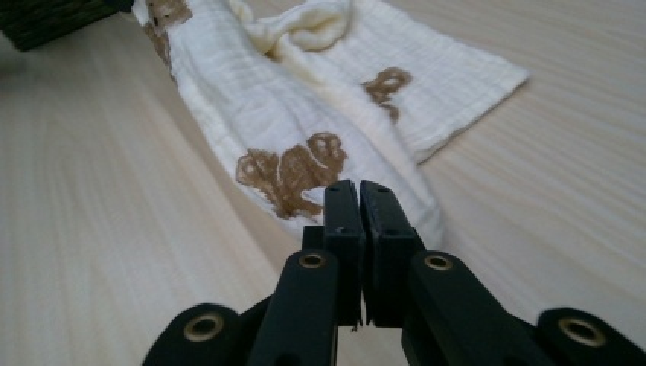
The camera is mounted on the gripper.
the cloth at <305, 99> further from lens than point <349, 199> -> Yes.
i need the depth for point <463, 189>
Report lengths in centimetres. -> 17.7
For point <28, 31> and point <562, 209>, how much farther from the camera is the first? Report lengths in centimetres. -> 16.9
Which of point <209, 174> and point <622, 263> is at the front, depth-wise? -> point <622, 263>
